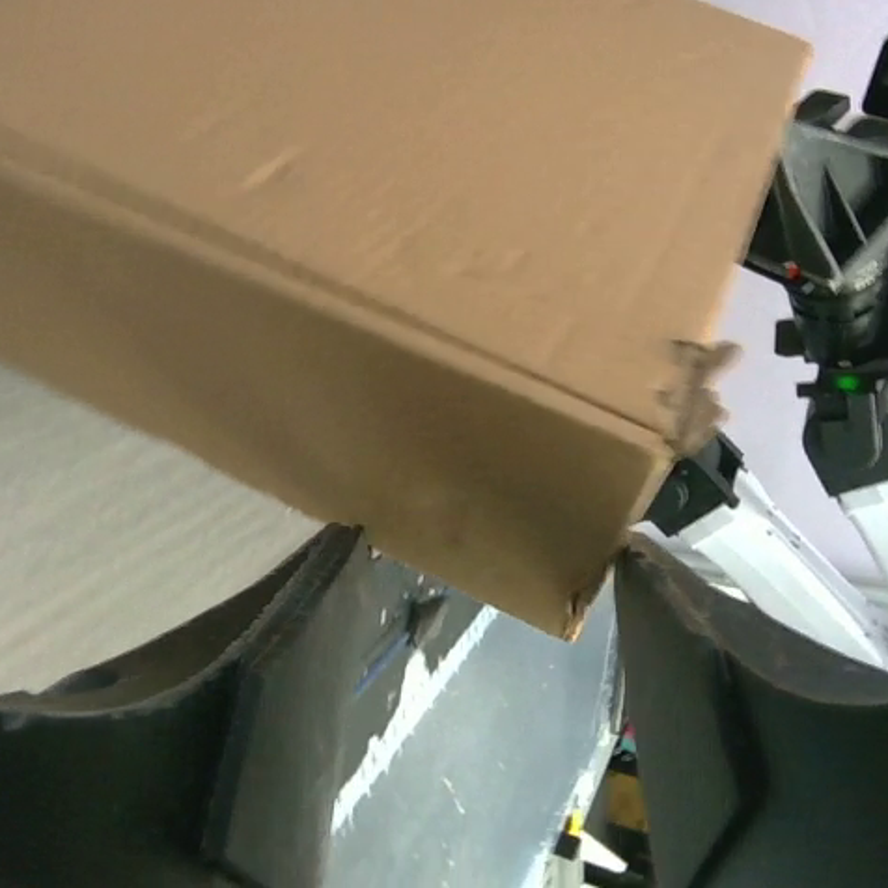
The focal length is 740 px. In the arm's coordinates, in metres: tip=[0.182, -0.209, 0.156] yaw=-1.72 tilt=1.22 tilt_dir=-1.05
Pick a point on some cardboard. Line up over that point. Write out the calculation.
Cardboard: at (396, 254)
Going straight down, the gripper lands at: (20, 452)
Error right in the image ≈ -0.028 m (measured in the arm's xy plane; from this camera angle, the point appears right of the landing spot)
Error up in the image ≈ 0.056 m
Image right, in the arm's axes = (cos(yaw), sin(yaw)) = (cos(-1.72), sin(-1.72)) = (-0.149, -0.989)
Image up, in the arm's axes = (-sin(yaw), cos(yaw)) = (0.989, -0.149)
Move = error right × image right + error up × image up = -0.028 × (-0.149, -0.989) + 0.056 × (0.989, -0.149) = (0.060, 0.019) m
Goal = tip + move = (0.182, -0.209) + (0.060, 0.019) = (0.242, -0.190) m
Distance to move = √(0.060² + 0.019²) = 0.063 m
Lined up before the move (within 0.02 m)? 0.063 ≥ 0.02, so no
